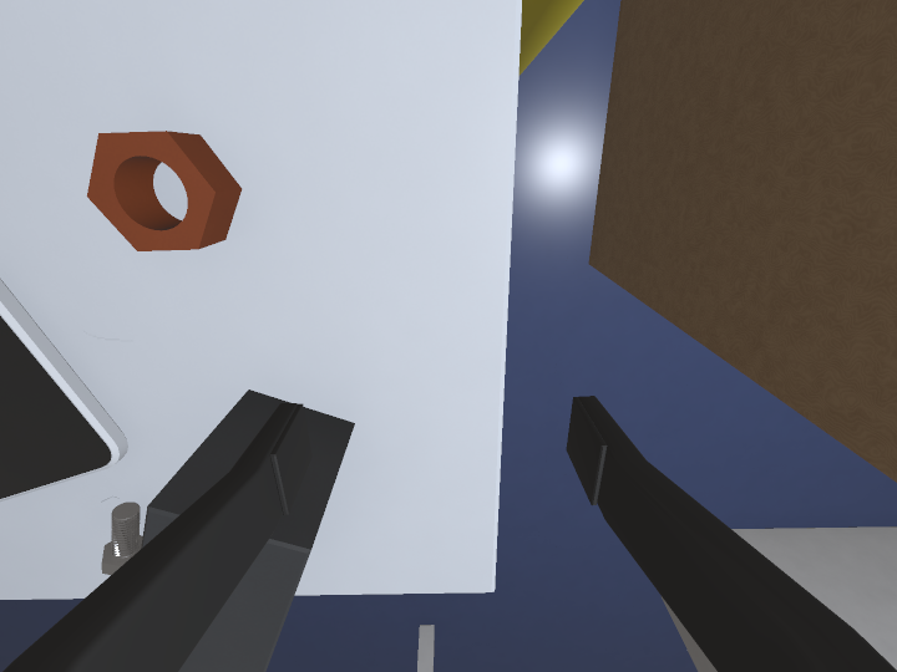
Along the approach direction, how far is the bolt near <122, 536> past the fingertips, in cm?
2.7 centimeters
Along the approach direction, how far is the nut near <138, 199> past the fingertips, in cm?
3.0 centimeters
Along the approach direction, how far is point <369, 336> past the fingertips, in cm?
3.6 centimeters
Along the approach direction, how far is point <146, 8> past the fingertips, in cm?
3.8 centimeters
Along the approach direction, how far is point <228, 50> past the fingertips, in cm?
3.8 centimeters
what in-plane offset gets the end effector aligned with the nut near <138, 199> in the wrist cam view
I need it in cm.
Left by 9.1 centimeters, then up by 6.5 centimeters
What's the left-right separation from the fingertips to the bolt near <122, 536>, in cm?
Left by 13.7 centimeters
